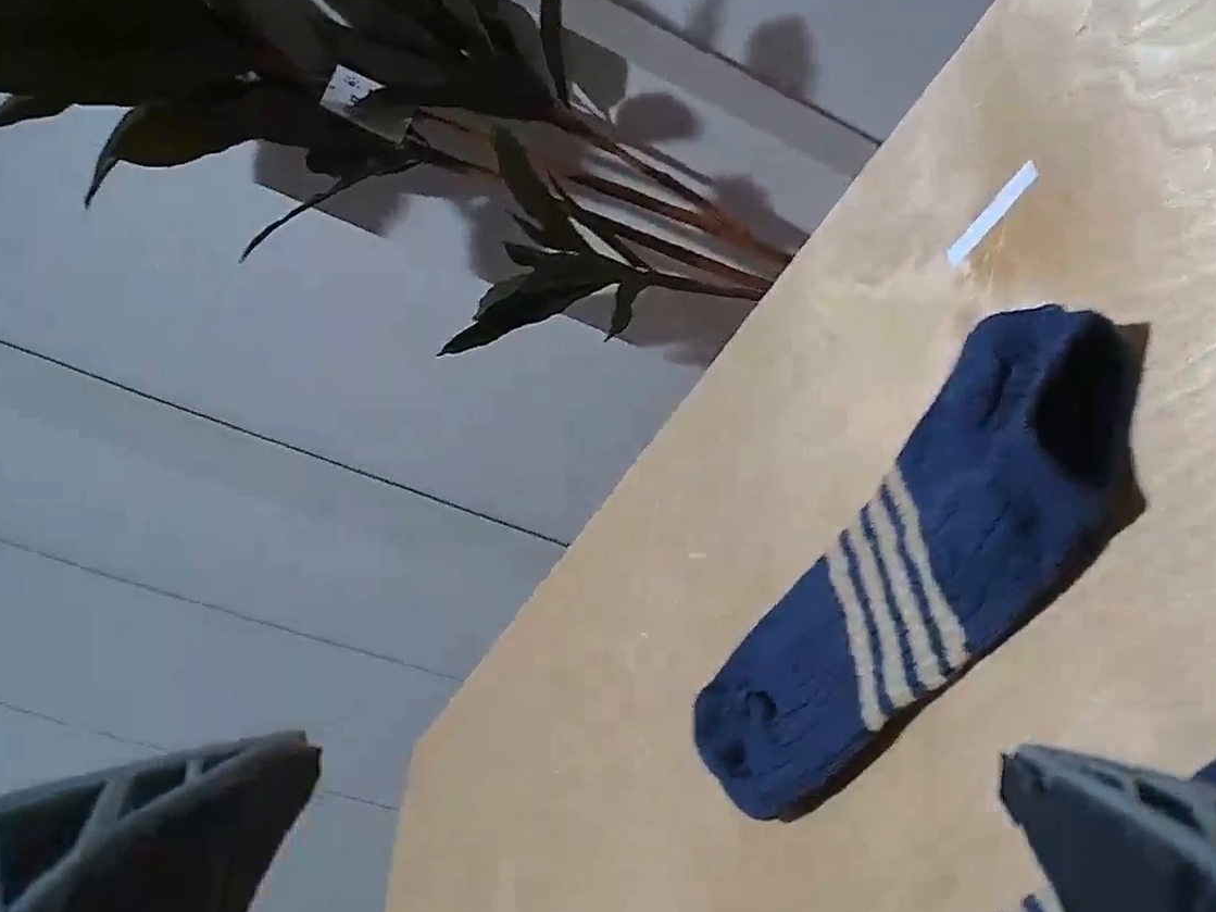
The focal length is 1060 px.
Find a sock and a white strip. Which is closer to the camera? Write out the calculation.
Sock: at (985, 512), depth ≈ 28.3 cm
White strip: at (1024, 175), depth ≈ 34.7 cm
Comparison: 28.3 < 34.7
Closer: sock
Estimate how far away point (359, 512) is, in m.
2.479
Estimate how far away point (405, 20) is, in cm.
151.4
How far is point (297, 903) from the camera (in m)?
2.257
